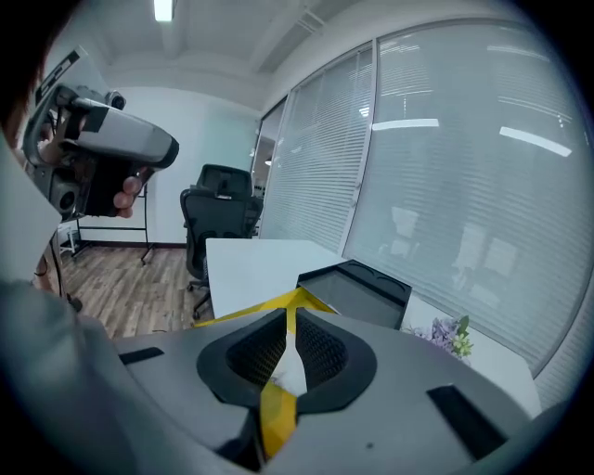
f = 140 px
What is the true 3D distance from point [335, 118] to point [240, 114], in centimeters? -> 177.6
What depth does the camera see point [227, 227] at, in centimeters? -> 87.3
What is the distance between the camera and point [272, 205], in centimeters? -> 131.9
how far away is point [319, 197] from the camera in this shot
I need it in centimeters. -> 84.4
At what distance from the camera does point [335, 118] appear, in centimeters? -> 73.0
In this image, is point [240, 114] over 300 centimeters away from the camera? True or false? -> False.
